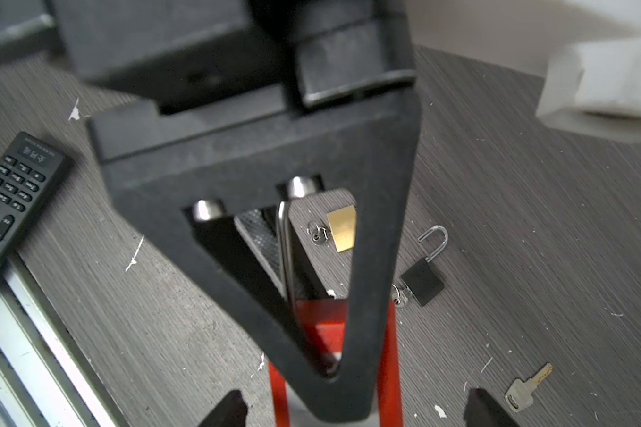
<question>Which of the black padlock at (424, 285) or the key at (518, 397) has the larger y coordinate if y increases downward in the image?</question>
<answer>The key.</answer>
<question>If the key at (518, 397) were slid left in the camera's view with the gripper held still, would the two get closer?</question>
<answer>Yes.</answer>
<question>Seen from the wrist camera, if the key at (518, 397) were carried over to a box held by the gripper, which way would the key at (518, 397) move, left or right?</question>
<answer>Left.</answer>
